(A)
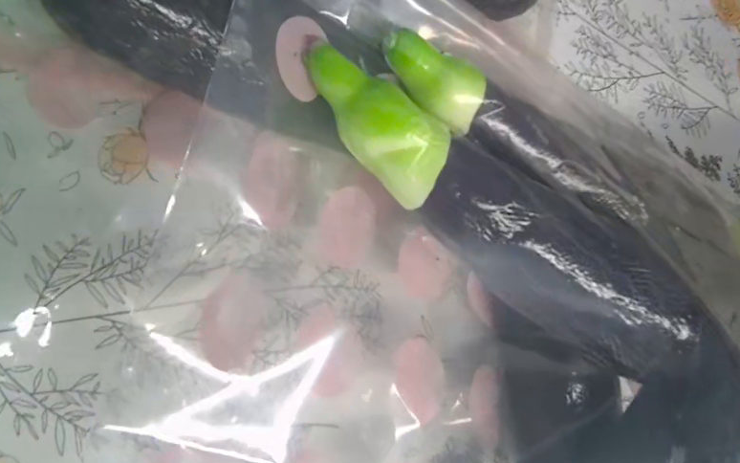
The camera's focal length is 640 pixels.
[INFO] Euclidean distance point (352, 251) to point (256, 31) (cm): 9.0
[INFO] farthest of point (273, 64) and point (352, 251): point (352, 251)
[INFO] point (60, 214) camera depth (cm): 20.4
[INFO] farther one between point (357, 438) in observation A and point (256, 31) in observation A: point (357, 438) in observation A
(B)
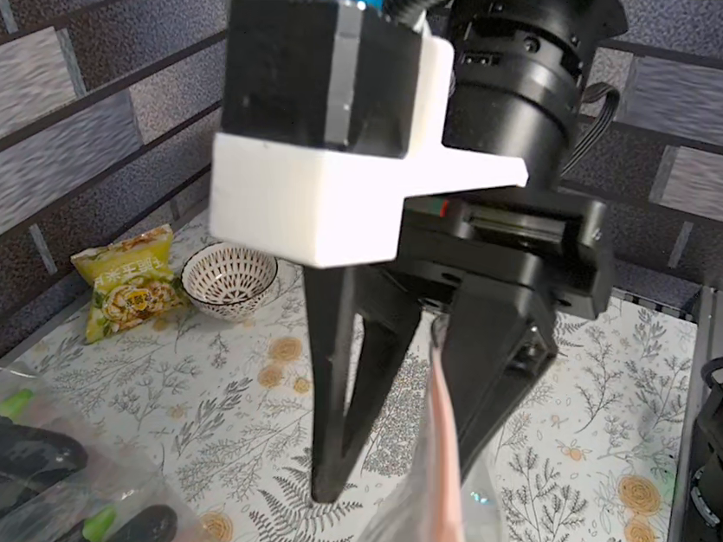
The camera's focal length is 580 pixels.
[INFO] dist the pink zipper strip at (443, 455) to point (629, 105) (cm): 71.8
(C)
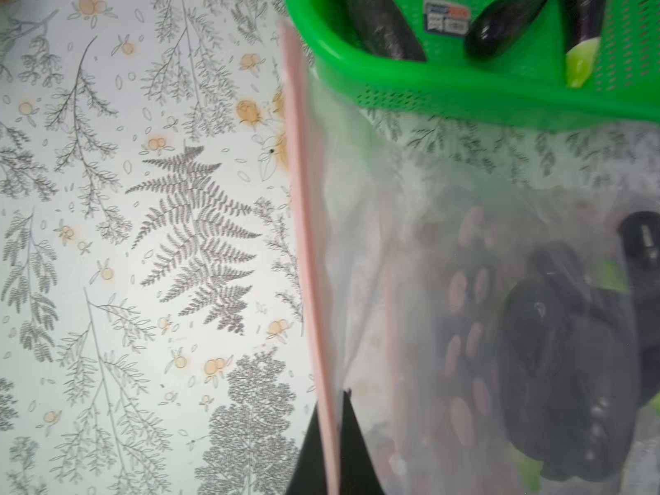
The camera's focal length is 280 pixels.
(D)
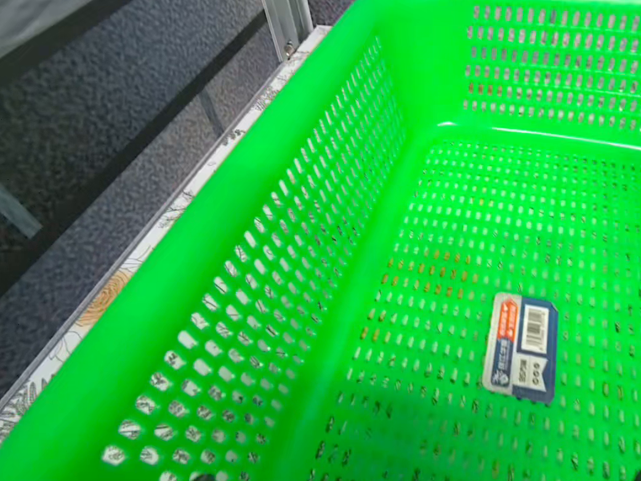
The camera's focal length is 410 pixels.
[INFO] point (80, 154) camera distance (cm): 34.0
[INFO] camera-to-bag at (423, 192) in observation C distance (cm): 28.1
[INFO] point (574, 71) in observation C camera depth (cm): 30.5
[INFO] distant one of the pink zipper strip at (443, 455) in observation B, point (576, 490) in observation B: point (576, 490) in observation B
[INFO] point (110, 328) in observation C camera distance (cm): 22.0
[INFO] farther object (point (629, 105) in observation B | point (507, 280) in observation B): point (629, 105) in observation B
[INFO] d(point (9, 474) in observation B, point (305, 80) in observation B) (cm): 57.5
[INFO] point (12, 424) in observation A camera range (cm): 19.2
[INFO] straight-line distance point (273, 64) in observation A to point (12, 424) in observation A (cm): 13.4
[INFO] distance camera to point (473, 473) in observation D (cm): 17.1
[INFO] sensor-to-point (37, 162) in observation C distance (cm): 21.7
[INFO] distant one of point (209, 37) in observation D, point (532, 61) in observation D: point (209, 37) in observation D
